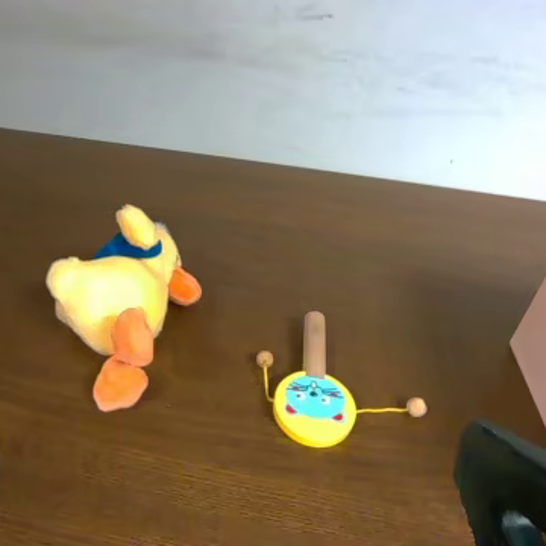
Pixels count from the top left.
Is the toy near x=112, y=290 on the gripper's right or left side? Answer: left
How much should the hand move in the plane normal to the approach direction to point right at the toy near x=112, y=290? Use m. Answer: left: 0.071, down: 0.071
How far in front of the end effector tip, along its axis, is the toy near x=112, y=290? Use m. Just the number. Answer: 0.199
